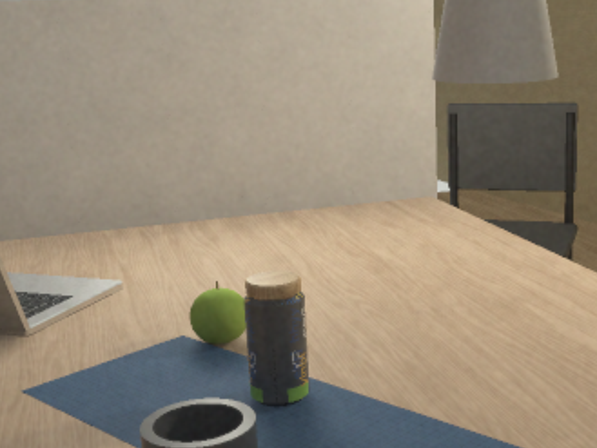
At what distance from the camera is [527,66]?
0.49m

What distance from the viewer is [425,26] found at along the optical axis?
182.0 centimetres

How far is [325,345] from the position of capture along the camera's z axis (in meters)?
1.08

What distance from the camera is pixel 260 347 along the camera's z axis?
90.7cm

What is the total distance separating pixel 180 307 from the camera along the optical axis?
1262mm

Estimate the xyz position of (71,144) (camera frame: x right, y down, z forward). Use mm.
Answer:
(-405, -143, 1702)

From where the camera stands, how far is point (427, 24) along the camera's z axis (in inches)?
71.65

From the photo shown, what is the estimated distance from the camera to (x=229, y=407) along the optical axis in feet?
2.68

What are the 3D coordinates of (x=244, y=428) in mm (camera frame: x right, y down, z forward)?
(-45, 170, 769)

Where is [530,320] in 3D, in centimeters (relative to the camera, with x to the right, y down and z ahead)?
(28.8, 11.9, 112.7)

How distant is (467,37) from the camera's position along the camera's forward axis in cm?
49.8

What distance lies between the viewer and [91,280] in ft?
4.51
